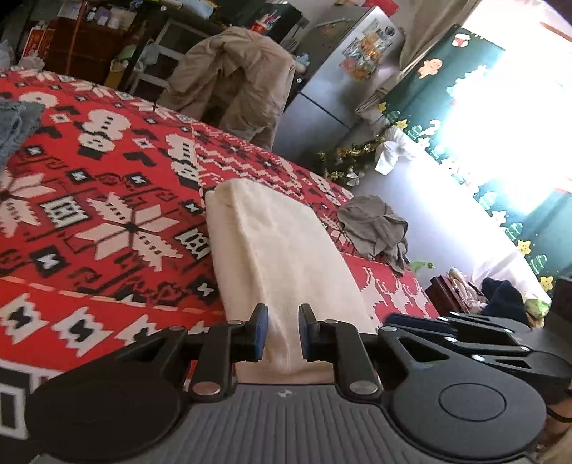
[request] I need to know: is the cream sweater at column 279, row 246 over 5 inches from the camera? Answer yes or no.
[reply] yes
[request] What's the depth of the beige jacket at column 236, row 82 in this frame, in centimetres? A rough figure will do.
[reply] 93 centimetres
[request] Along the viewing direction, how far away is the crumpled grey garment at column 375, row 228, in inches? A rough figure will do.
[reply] 21 inches
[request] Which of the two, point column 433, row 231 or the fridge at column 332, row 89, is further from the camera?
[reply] the fridge at column 332, row 89
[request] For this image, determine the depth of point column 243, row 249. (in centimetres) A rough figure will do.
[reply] 20 centimetres
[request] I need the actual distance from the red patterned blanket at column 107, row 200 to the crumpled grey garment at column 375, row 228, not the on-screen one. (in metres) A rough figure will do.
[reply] 0.49 metres
